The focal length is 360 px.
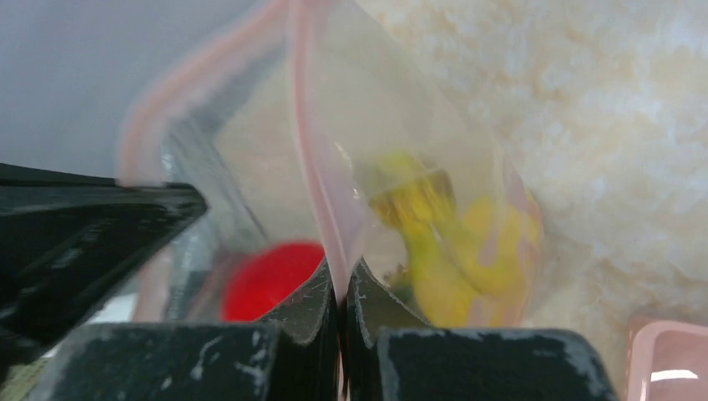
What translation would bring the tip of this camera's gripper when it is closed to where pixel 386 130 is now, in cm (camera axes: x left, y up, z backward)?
(-4.0, 10.2, -26.2)

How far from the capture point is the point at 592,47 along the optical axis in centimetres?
33.2

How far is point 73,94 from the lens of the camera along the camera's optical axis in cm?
43.4

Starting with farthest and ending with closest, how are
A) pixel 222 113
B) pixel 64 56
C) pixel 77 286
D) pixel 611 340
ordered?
pixel 222 113 > pixel 64 56 > pixel 611 340 > pixel 77 286

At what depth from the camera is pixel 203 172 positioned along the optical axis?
503mm

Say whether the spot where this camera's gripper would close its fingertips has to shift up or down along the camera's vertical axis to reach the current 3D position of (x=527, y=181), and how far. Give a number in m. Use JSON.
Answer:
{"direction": "up", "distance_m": 0.041}

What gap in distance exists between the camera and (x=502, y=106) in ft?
1.178

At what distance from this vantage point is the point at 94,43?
0.408 metres

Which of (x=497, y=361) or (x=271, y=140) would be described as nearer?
(x=497, y=361)

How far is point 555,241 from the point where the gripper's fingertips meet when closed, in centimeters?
25.8

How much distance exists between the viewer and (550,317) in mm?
320

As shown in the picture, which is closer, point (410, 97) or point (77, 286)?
point (77, 286)

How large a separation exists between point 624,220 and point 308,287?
0.321 meters

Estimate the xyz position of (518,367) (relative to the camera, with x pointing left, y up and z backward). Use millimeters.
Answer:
(-14, -14, -32)

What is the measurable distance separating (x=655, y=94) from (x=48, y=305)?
0.434 metres

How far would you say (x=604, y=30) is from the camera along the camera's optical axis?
32.9 centimetres

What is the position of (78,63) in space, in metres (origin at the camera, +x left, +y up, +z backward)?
(0.319, 0.161, -0.412)

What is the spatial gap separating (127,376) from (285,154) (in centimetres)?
44.7

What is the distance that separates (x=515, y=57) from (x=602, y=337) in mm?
271

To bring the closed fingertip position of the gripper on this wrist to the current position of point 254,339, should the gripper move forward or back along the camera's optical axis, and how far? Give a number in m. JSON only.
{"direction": "back", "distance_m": 0.116}

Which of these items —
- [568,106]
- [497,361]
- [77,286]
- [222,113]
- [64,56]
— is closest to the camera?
[497,361]

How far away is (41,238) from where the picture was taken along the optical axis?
0.126m

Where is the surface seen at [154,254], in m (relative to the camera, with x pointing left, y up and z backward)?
(0.087, -0.022, -0.156)

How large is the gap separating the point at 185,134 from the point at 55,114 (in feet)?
0.488

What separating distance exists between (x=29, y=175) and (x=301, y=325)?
0.130 meters

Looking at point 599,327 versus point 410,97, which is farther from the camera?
point 410,97

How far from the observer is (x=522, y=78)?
0.354m
